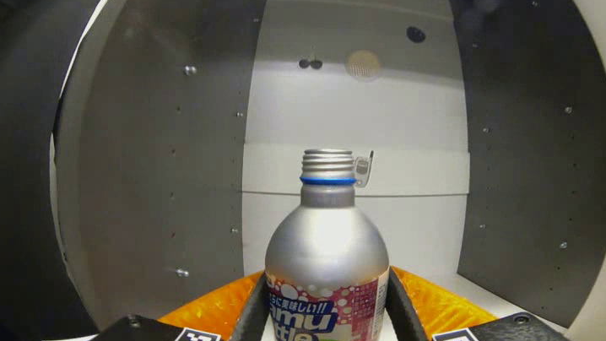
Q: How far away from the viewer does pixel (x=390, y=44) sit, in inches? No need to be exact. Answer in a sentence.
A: The distance from the camera to pixel (x=390, y=44) is 14 inches.
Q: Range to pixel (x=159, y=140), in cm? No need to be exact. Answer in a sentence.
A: Measured from the camera, pixel (x=159, y=140) is 15 centimeters away.
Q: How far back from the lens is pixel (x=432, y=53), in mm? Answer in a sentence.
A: From where the picture was taken, pixel (x=432, y=53) is about 366 millimeters away.
